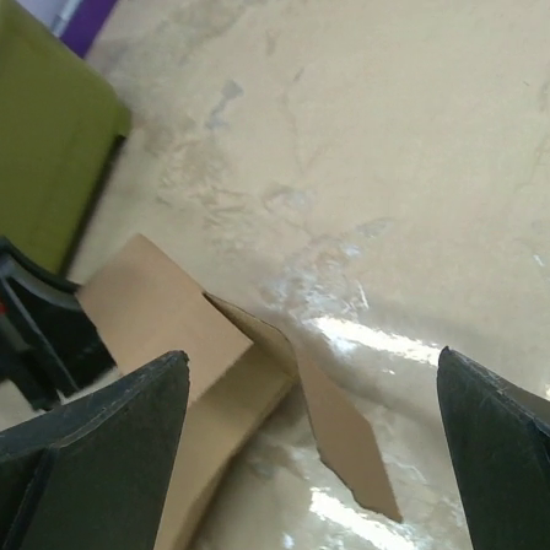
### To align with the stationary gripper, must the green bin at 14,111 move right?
yes

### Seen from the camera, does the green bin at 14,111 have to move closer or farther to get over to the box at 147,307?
closer

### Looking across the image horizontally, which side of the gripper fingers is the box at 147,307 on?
left

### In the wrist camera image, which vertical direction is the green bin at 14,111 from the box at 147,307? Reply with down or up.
up

